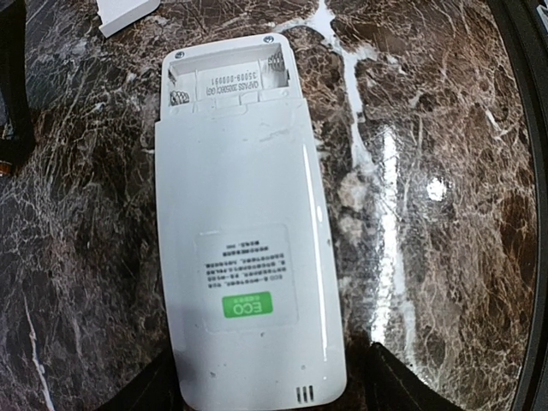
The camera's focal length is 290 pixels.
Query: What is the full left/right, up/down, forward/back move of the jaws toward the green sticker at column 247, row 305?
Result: Left: 0.8cm; up: 2.6cm; forward: 0.2cm
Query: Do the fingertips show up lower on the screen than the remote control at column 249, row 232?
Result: Yes
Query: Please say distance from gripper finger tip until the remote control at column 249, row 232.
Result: 4.7cm
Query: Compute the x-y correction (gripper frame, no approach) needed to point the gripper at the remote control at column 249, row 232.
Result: Left: 0.8cm; up: 4.4cm
